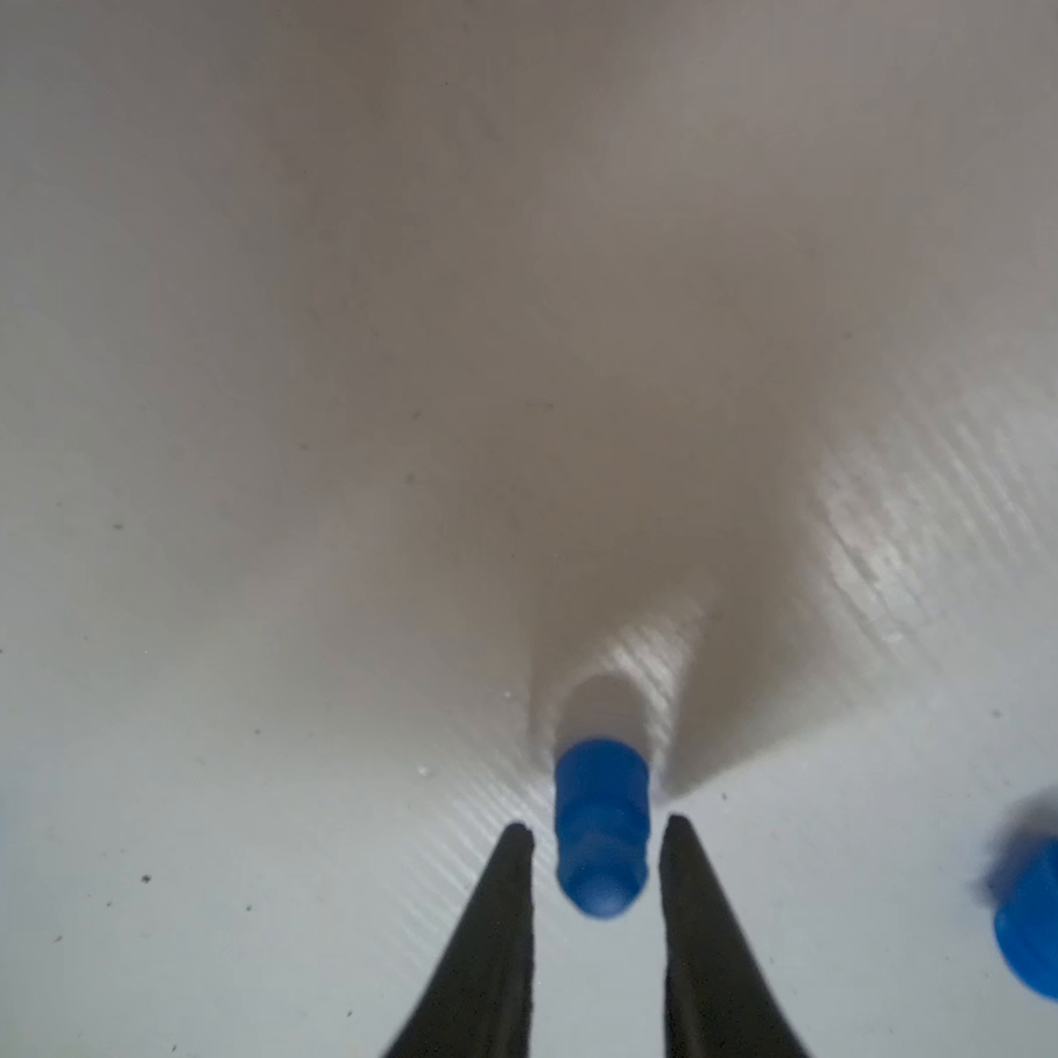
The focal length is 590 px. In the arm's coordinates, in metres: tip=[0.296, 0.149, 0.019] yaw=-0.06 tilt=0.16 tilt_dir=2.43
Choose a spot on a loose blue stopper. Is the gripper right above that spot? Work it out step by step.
Loose blue stopper: pixel (600, 805)
Going straight down, the gripper lands at: (589, 855)
Offset right in the picture ~ 0.001 m
Offset up in the picture ~ 0.010 m
Picture right, in the arm's axes = (cos(yaw), sin(yaw)) = (cos(-0.06), sin(-0.06)) = (0.998, -0.060)
Picture up, in the arm's axes = (-sin(yaw), cos(yaw)) = (0.060, 0.998)
Move = offset right * picture right + offset up * picture up = 0.001 * (0.998, -0.060) + 0.010 * (0.060, 0.998) = (0.002, 0.010) m
Goal = tip + move = (0.296, 0.149) + (0.002, 0.010) = (0.298, 0.159) m
Length of the move = sqrt(0.002**2 + 0.010**2) = 0.010 m
Lined up (within 0.02 m)? 0.010 < 0.02, so yes
